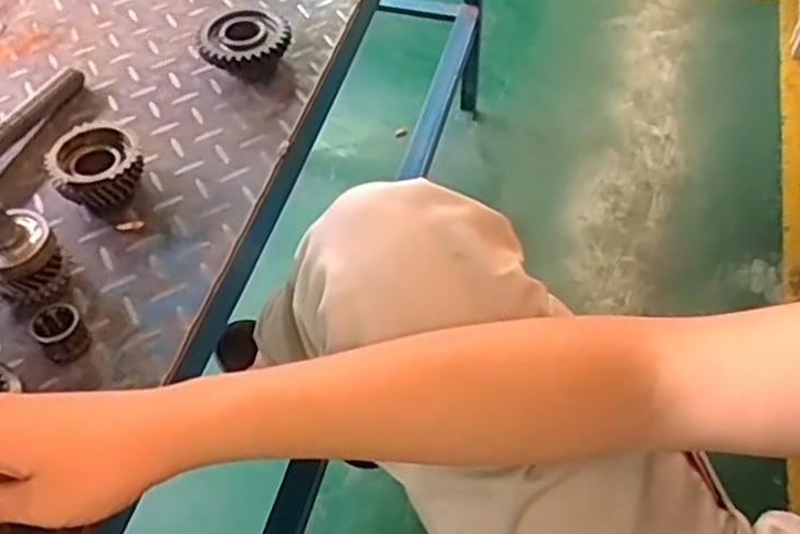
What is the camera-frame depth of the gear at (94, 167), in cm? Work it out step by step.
Edge pixels: (45, 166), (144, 166)
Actual size across the view ≈ 7.5 cm
Apparent size = 144 - 45 = 99 px
Focal length ≈ 770 px
Distance from the camera = focal length * actual size / apparent size = 770 * 7.5 / 99 = 58.3 cm
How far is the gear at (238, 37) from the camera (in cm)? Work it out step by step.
Edge pixels: (196, 48), (291, 28)
Actual size across the view ≈ 8.7 cm
Apparent size = sqrt((291 - 196)^2 + (48 - 28)^2) = 97 px
Distance from the camera = focal length * actual size / apparent size = 770 * 8.7 / 97 = 69.1 cm
